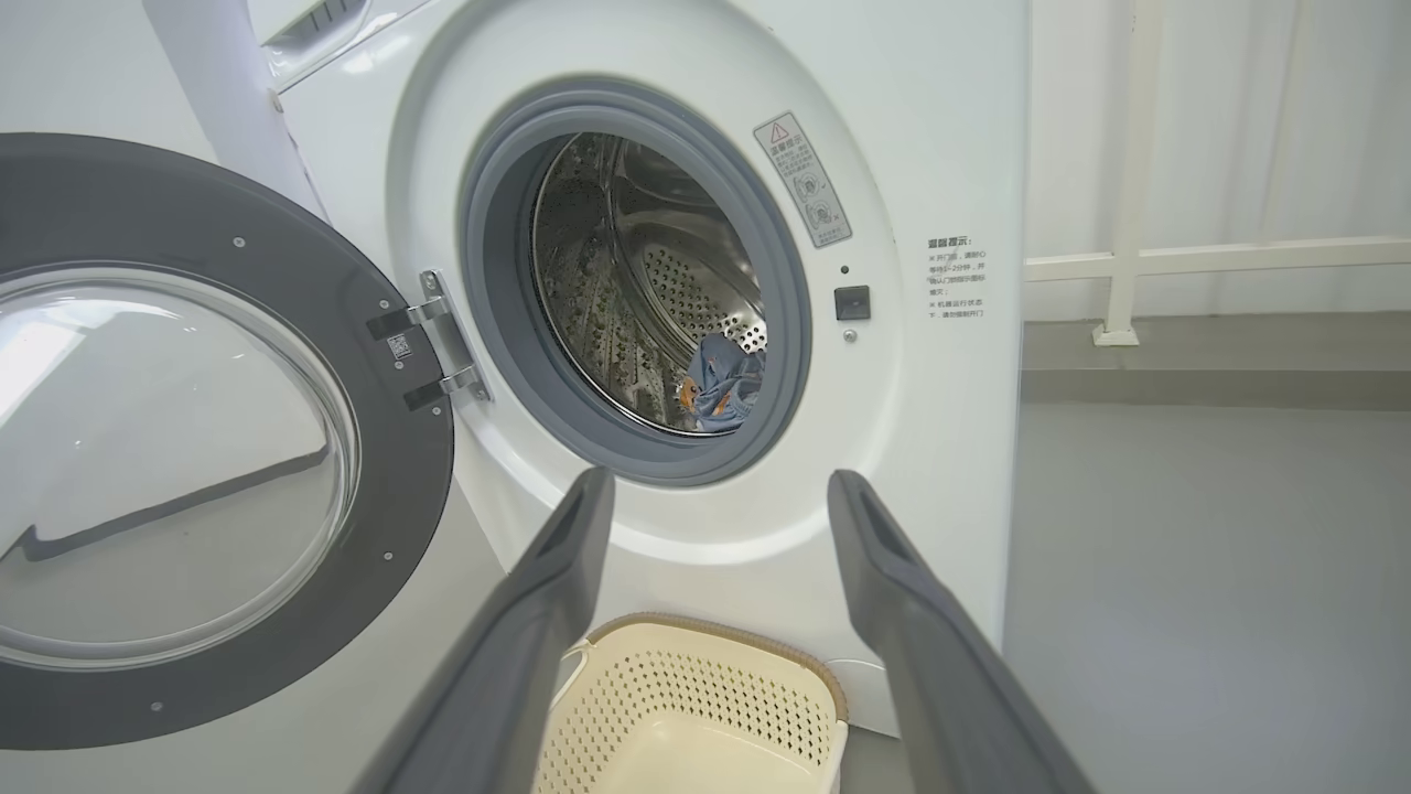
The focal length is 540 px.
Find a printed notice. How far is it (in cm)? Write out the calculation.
Location: (781, 136)
Endpoints: (772, 120), (837, 241)
Span in the image = √((837 − 772)² + (241 − 120)²) = 137 px
Real span ≈ 7.9 cm
Distance from the camera = focal length × real span ÷ span in the image = 540 × 7.9 ÷ 137 = 31.1 cm
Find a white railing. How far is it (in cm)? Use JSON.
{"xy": [1124, 263], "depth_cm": 87.1}
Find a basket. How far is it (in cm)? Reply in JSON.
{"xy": [698, 709], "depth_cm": 57.2}
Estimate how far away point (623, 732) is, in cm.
56.2
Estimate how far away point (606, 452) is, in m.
0.52
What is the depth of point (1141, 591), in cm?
59.6
